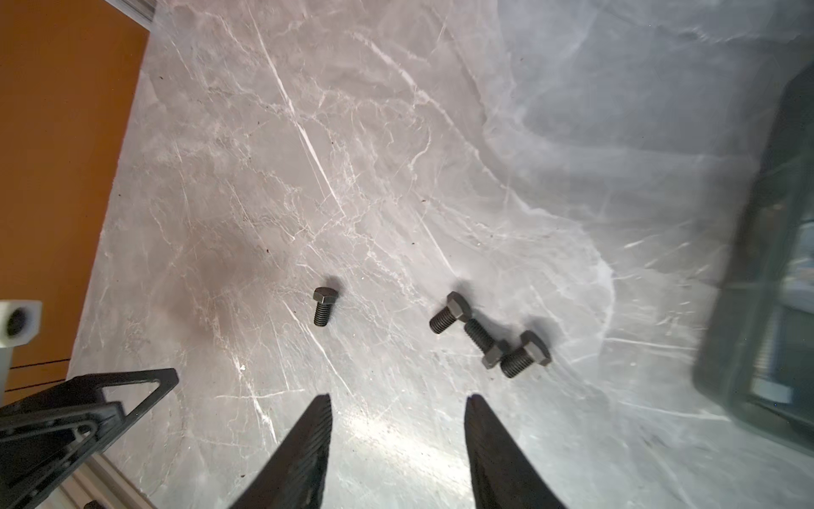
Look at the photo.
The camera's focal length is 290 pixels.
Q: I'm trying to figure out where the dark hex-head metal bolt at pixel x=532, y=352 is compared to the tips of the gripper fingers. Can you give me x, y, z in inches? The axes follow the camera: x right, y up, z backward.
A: (3.7, -0.7, -4.1)
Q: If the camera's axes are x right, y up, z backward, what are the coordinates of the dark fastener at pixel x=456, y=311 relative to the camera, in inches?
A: (1.8, -1.8, -8.7)
